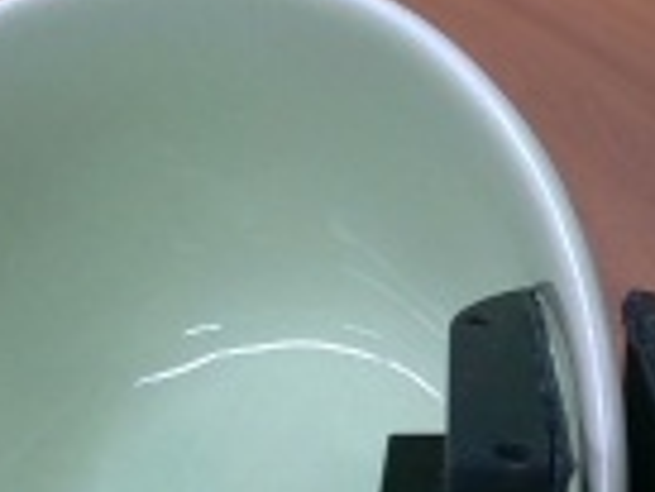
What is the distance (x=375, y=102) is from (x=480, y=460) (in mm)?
62

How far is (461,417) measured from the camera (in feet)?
0.259

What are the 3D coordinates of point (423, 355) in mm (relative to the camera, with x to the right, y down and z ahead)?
(15, 17, 155)

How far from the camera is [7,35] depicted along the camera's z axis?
15.3 centimetres

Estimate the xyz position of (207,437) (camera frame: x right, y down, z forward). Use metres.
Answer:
(-0.018, 0.031, 0.168)

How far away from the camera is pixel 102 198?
171mm

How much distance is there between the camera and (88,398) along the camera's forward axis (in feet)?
0.581

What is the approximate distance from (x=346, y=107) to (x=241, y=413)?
0.190 feet

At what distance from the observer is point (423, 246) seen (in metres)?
0.141

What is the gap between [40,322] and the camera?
17.7 centimetres

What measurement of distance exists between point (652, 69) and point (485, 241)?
5.8 cm

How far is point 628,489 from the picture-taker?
0.282ft

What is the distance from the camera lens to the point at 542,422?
78mm

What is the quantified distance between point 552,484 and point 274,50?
0.079 m

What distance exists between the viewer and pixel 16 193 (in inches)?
6.75

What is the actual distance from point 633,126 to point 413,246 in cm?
4.1

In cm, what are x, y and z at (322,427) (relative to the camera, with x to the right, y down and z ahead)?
(0.0, 2.8, 16.1)
